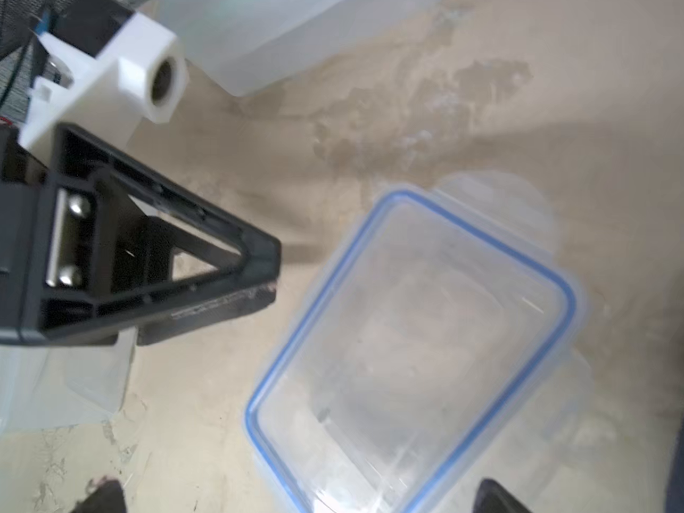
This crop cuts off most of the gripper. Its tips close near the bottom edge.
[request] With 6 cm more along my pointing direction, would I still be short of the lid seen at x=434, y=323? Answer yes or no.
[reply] yes
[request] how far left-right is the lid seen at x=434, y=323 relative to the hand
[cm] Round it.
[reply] 7 cm right
